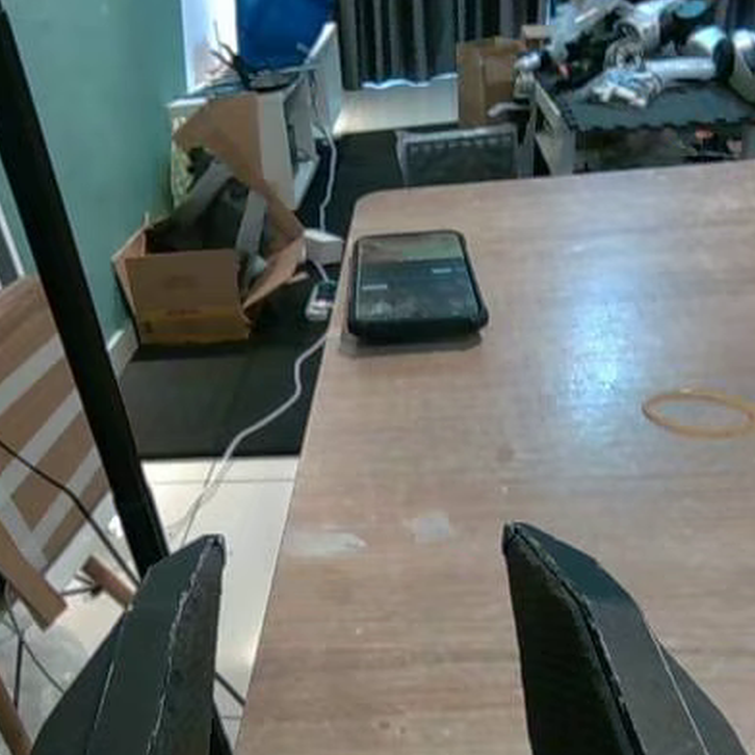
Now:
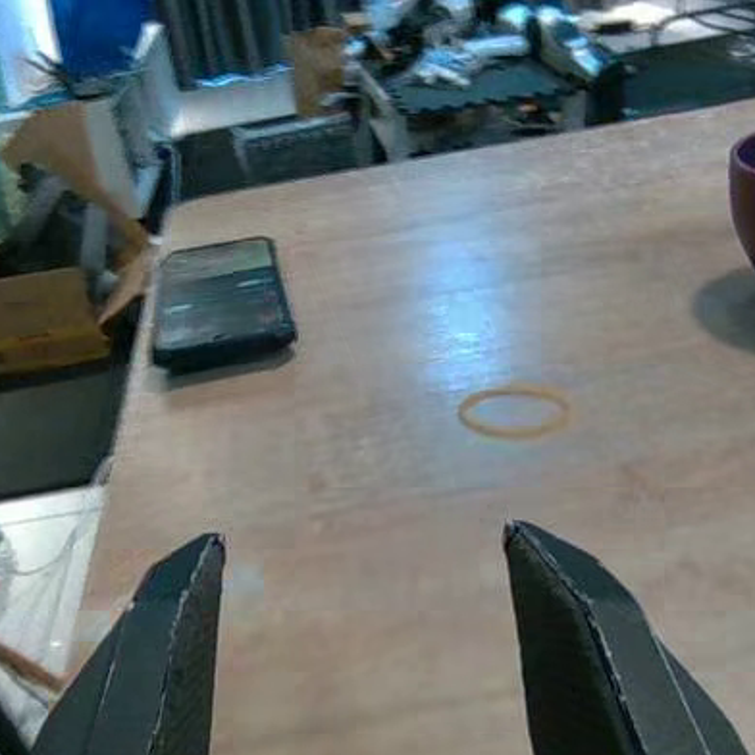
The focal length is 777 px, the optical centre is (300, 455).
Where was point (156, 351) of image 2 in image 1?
[353, 322]
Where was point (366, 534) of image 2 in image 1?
[552, 502]
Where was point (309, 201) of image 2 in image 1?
[495, 202]
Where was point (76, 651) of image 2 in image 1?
[284, 563]
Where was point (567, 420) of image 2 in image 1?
[753, 427]
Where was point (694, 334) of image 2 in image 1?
out of view
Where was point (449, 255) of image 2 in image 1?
[637, 265]
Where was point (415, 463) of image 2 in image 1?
[599, 447]
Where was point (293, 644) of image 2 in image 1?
[483, 583]
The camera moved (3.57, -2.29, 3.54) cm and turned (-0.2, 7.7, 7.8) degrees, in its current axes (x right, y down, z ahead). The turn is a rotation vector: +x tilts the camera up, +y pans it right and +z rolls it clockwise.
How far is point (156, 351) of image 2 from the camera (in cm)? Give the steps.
In image 1: (353, 322)
Lens distortion: small
With the camera's turn undone = (353, 322) rotated by (0.2, -7.7, -7.8) degrees = (230, 320)
Shift in x = 230 - 156 = 74 px
Pixels from centre = 230 - 300 = -70 px
Depth = (focal length * move right - pixels from centre * move ahead) / shift = (777 * 3.57 - (-70) * 3.54) / 74 = (2773.89 - (-247.8)) / 74 = 3021.69 / 74 = 40.8 cm
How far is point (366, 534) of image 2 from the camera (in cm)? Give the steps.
In image 1: (552, 502)
Lens distortion: small
With the camera's turn undone = (552, 502) rotated by (0.2, -7.7, -7.8) degrees = (445, 471)
Shift in x = 445 - 366 = 79 px
Pixels from centre = 445 - 300 = 145 px
Depth = (focal length * move right - pixels from centre * move ahead) / shift = (777 * 3.57 - 145 * 3.54) / 79 = (2773.89 - 513.3) / 79 = 2260.59 / 79 = 28.6 cm
